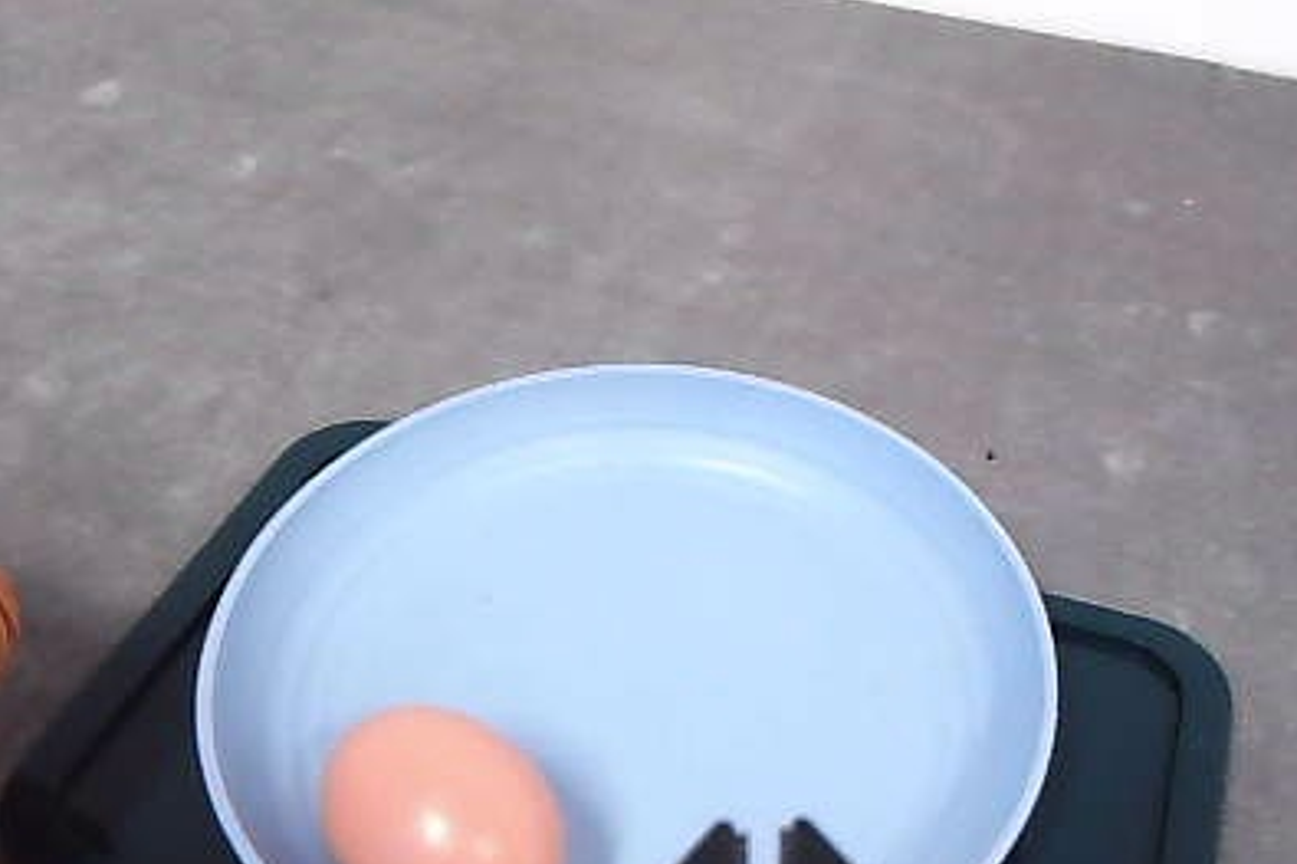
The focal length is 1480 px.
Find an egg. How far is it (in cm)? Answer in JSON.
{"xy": [441, 816], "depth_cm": 29.9}
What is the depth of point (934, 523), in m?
0.387
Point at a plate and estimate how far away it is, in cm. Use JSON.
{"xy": [724, 602], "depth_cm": 38.8}
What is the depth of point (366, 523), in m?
0.386
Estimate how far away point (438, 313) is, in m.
0.492
